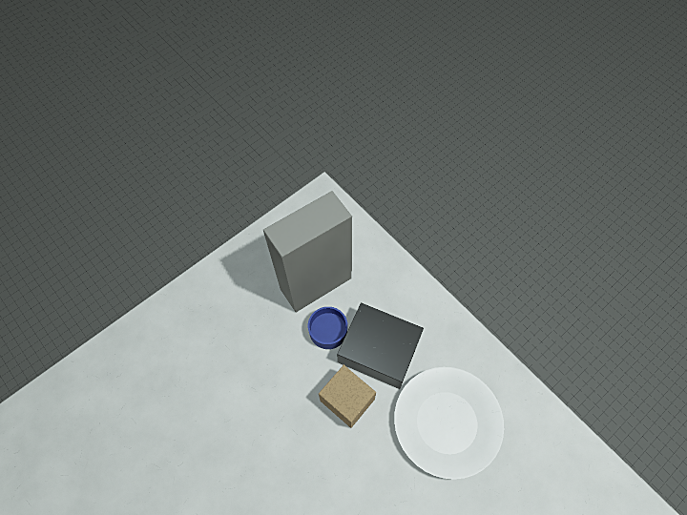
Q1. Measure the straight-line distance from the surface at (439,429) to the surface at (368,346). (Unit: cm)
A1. 16.1

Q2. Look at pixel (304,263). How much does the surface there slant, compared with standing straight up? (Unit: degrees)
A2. 0

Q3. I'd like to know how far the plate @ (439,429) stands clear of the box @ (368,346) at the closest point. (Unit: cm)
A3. 0.5

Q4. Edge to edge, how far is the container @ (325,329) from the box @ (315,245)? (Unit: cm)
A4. 2.5

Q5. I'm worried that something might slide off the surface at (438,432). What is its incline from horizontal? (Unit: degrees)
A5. 0

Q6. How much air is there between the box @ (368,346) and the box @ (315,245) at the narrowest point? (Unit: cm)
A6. 5.9

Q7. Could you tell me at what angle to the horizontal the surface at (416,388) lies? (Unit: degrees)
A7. 28

